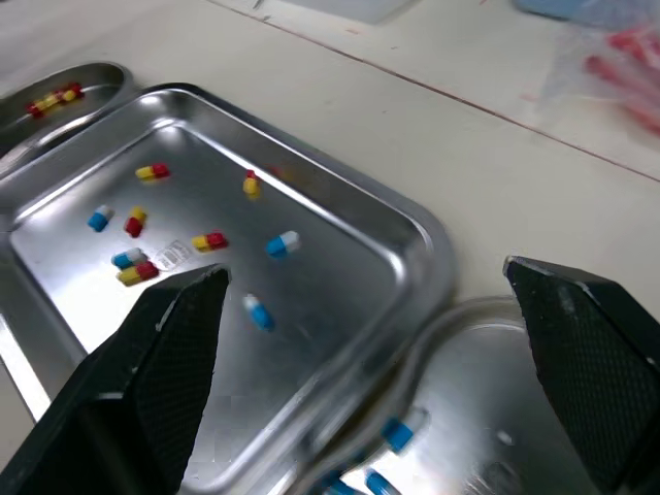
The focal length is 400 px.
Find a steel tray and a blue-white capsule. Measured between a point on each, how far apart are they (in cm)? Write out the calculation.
Steel tray: at (369, 273), depth ≈ 23.2 cm
Blue-white capsule: at (281, 246), depth ≈ 25.1 cm
Gap across the image ≈ 5.6 cm
Depth gap = 25.1 − 23.2 = 1.9 cm
Straight-line distance = √(gap across the image² + depth gap²) = √(5.6² + 1.9²) = 5.9 cm
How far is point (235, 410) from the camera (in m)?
0.20
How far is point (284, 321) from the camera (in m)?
0.22
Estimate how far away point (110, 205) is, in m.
0.29
